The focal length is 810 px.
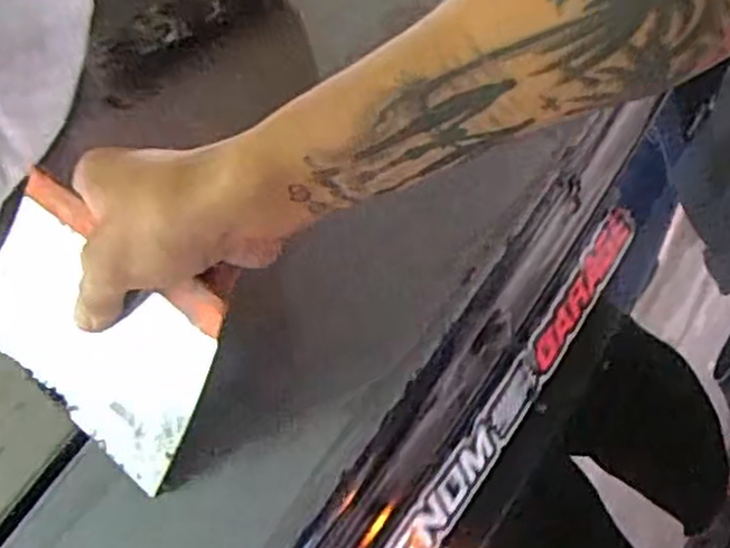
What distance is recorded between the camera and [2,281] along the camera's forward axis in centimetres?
41.8

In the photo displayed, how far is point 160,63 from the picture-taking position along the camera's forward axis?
50.5 cm

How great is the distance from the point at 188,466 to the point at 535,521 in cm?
77.7

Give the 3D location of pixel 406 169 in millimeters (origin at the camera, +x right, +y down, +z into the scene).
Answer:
(17, -42, 334)

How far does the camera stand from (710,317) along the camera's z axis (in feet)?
4.360

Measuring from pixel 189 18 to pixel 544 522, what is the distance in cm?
81.1

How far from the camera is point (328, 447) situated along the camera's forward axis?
1.258 feet

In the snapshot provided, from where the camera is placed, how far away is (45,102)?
457mm

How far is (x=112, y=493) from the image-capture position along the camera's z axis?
382mm

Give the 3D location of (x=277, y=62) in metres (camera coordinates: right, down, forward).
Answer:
(-0.055, -0.134, 0.530)

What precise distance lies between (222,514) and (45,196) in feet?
0.560

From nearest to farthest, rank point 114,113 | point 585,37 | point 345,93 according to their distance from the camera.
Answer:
point 585,37
point 345,93
point 114,113

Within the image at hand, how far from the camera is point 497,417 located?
46.4 centimetres

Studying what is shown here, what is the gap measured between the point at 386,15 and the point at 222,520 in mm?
341

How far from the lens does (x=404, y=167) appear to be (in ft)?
1.092

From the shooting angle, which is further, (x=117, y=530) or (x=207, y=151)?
(x=117, y=530)

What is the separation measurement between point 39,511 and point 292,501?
0.377 feet

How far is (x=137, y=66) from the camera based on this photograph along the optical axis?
0.499m

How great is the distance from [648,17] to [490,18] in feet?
0.180

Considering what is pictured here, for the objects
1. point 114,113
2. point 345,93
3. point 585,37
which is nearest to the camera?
point 585,37

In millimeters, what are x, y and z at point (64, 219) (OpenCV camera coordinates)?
(-141, -25, 395)

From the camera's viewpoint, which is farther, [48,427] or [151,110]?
[151,110]

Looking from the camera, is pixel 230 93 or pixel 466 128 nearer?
pixel 466 128
